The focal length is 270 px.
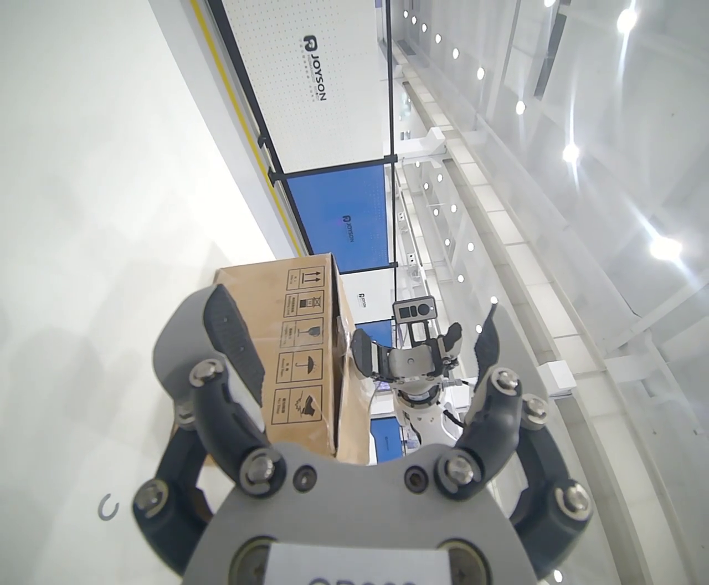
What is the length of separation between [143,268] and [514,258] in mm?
5989

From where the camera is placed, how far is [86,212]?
196mm

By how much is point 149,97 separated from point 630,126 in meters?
5.159

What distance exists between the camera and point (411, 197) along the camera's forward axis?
800.8cm

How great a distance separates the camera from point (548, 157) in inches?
178.44

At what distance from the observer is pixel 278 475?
0.060 meters

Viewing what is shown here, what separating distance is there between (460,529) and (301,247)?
130.45 inches

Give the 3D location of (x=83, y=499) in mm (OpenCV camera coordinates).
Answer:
(-195, 145, 164)

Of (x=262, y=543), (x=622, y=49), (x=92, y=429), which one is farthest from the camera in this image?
(x=622, y=49)

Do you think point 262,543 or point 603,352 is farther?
point 603,352

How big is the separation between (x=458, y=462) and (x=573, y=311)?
229.88 inches

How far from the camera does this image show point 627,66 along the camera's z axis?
9.626 ft

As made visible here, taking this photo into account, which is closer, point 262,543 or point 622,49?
point 262,543

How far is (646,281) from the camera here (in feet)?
10.992

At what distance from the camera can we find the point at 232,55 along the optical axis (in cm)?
174.6

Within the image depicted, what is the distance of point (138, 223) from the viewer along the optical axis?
0.806 feet

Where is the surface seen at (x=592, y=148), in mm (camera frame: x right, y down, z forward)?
(3475, -2177, 3720)

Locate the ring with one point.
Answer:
(107, 507)
